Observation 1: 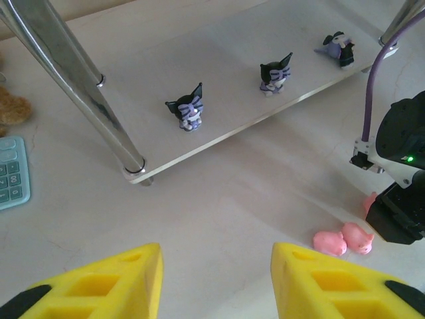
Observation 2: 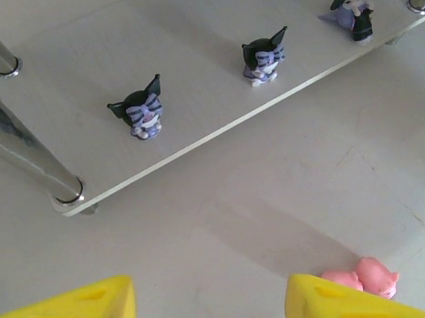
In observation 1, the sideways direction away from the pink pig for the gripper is left.
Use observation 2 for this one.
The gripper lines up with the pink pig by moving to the right.
